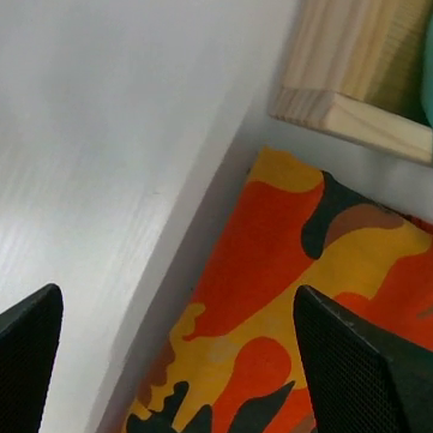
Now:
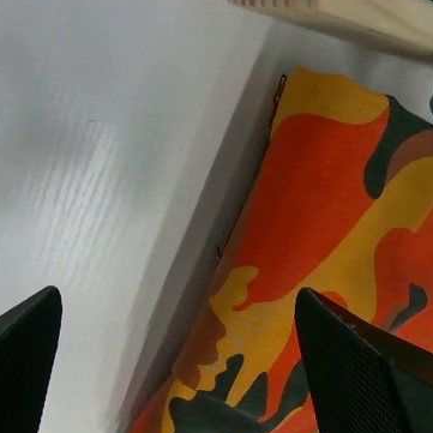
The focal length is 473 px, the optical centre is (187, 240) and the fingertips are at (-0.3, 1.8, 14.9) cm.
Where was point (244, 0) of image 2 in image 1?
[277, 115]
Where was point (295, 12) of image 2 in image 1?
[311, 128]
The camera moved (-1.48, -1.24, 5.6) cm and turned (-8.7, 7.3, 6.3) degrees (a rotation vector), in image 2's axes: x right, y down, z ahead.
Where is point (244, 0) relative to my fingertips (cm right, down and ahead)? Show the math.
Same point in image 1: (277, 115)
Lens distortion: small
Corrected for the turn = (277, 115) rotated by (8.7, -7.3, -6.3) degrees = (200, 30)
Parallax in x = 200 − 244 = -44 px
Pixels from centre = 200 − 187 = 13 px
Depth = (focal length × move right − pixels from centre × move ahead) / parallax = (473 × (-1.48) − 13 × 5.6) / (-44) = (-700.04 − 72.8) / (-44) = -772.84 / (-44) = 17.6 cm
Right of the camera = (x − centre x) × depth / focal length = (244 − 187) × 17.6 / 473 = 2.1 cm
Down from the camera = (y − centre y) × depth / focal length = (0 − 240) × 17.6 / 473 = -8.9 cm
Offset = (right, down, depth) − fingertips = (2.1, -8.9, 17.6) − (-0.3, 1.8, 14.9) = (2.4, -10.7, 2.7) cm
Would the fingertips close on that exact spot? no
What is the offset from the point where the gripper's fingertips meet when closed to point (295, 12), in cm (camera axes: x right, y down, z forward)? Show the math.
Same point in image 1: (311, 128)
Lens distortion: small
Corrected for the turn = (311, 128) rotated by (8.7, -7.3, -6.3) degrees = (236, 42)
Parallax in x = 236 − 295 = -59 px
Pixels from centre = 236 − 187 = 49 px
Depth = (focal length × move right − pixels from centre × move ahead) / parallax = (473 × (-1.48) − 49 × 5.6) / (-59) = (-700.04 − 274.4) / (-59) = -974.44 / (-59) = 16.5 cm
Right of the camera = (x − centre x) × depth / focal length = (295 − 187) × 16.5 / 473 = 3.8 cm
Down from the camera = (y − centre y) × depth / focal length = (12 − 240) × 16.5 / 473 = -8.0 cm
Offset = (right, down, depth) − fingertips = (3.8, -8.0, 16.5) − (-0.3, 1.8, 14.9) = (4.1, -9.8, 1.6) cm
Would the fingertips close on that exact spot? no
